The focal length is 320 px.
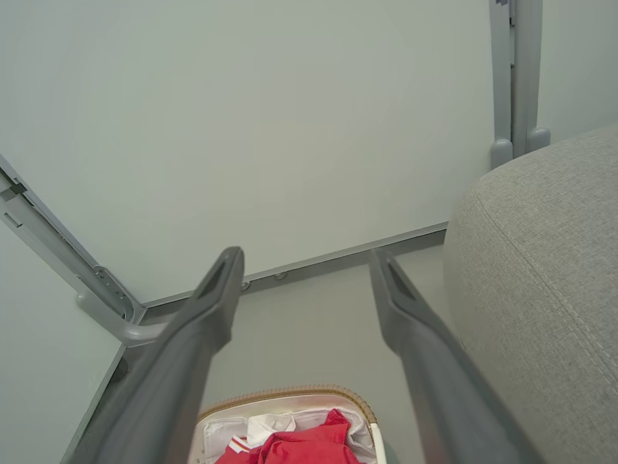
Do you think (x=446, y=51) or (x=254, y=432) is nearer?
(x=254, y=432)

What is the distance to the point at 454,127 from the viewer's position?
0.61m

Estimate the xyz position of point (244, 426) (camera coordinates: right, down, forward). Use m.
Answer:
(-0.098, 0.295, 0.472)

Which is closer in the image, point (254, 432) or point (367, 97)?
point (254, 432)

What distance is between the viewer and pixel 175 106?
57.4 centimetres

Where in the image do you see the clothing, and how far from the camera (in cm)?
(301,444), 37.8 cm

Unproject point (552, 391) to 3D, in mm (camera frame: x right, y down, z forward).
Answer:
(173, 113, 226)

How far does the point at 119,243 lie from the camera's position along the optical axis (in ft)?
2.47

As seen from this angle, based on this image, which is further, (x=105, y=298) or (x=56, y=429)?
(x=105, y=298)

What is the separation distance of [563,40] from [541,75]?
0.06 meters

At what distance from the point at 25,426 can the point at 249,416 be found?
1.361 feet

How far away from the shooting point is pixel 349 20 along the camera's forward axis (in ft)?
1.66

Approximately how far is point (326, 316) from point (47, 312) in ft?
1.91

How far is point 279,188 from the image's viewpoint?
0.68 m

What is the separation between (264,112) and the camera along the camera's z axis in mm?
586

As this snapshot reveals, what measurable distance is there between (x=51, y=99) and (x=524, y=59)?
2.803ft

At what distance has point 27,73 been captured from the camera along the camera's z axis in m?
0.52

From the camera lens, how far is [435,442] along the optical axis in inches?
2.42
